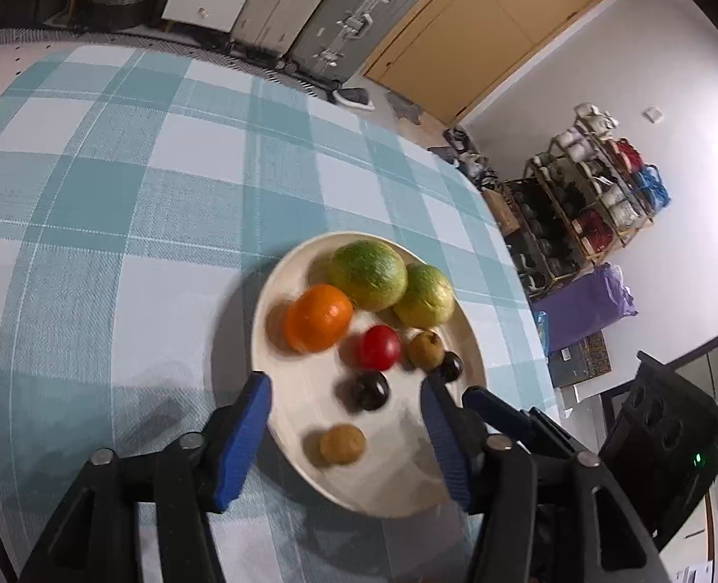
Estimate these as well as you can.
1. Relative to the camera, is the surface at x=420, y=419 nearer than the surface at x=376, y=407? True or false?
False.
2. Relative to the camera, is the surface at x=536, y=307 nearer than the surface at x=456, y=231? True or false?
False.
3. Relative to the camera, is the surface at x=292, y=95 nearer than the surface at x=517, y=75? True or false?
True.
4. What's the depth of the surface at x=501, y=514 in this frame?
5cm.
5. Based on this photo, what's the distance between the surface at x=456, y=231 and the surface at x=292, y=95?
Looks like 29cm.
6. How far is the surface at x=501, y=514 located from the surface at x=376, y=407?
About 15cm.
